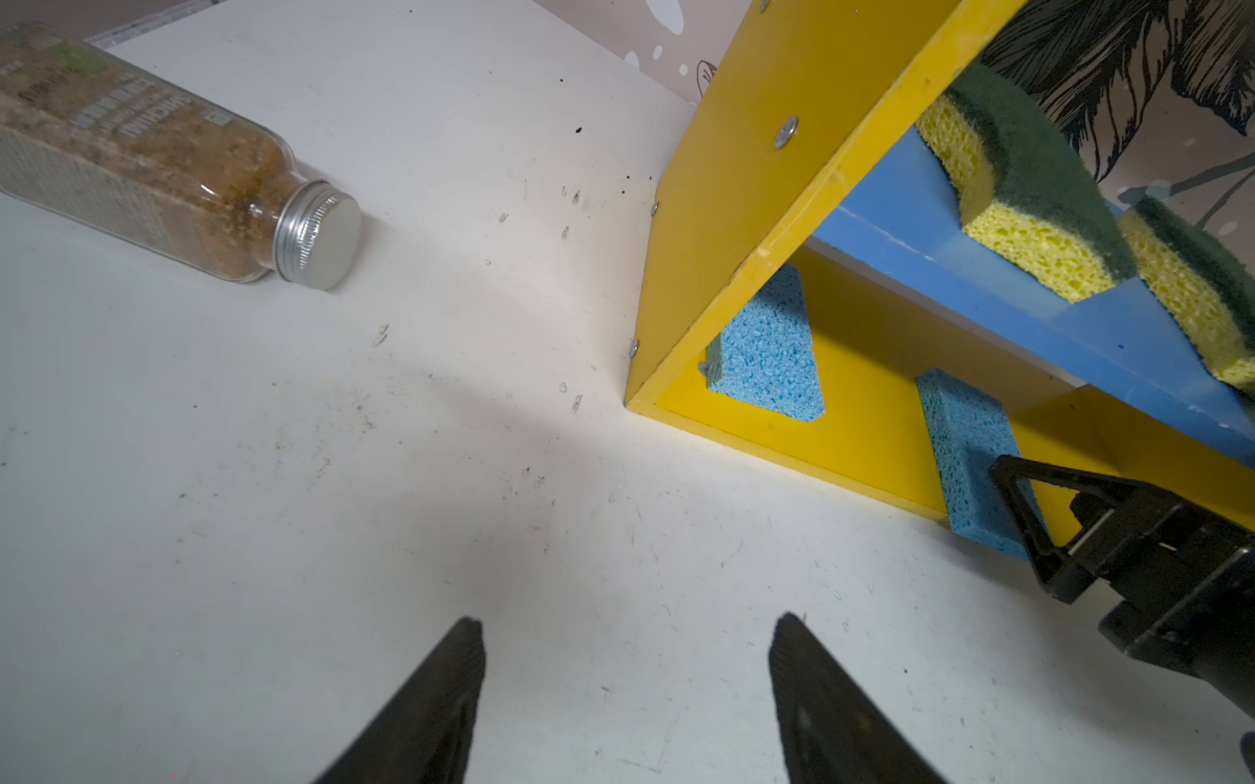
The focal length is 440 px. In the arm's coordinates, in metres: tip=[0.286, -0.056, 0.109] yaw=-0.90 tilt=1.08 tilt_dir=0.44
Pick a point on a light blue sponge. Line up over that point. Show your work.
Light blue sponge: at (760, 357)
Where the gripper would land: (517, 659)
Offset right in the picture ≈ 0.123 m
Offset up in the picture ≈ 0.149 m
Picture right, in the arm's axes = (cos(yaw), sin(yaw)) = (cos(-0.90), sin(-0.90)) = (0.622, -0.783)
Picture up, in the arm's axes = (-sin(yaw), cos(yaw)) = (0.783, 0.622)
Move = offset right * picture right + offset up * picture up = 0.123 * (0.622, -0.783) + 0.149 * (0.783, 0.622) = (0.193, -0.004) m
Goal = tip + move = (0.286, -0.056) + (0.193, -0.004) = (0.479, -0.060) m
Length of the move = sqrt(0.193^2 + (-0.004)^2) = 0.193 m
Lined up before moving (within 0.02 m)? 0.193 >= 0.02, so no
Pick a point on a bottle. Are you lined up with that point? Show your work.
Bottle: at (124, 153)
Where the gripper would land: (517, 659)
Offset right in the picture ≈ -0.165 m
Offset up in the picture ≈ 0.138 m
Picture right, in the arm's axes = (cos(yaw), sin(yaw)) = (cos(-0.90), sin(-0.90)) = (0.622, -0.783)
Picture up, in the arm's axes = (-sin(yaw), cos(yaw)) = (0.783, 0.622)
Move = offset right * picture right + offset up * picture up = -0.165 * (0.622, -0.783) + 0.138 * (0.783, 0.622) = (0.005, 0.215) m
Goal = tip + move = (0.286, -0.056) + (0.005, 0.215) = (0.291, 0.159) m
Length of the move = sqrt(0.005^2 + 0.215^2) = 0.215 m
Lined up (within 0.02 m)? 0.215 >= 0.02, so no
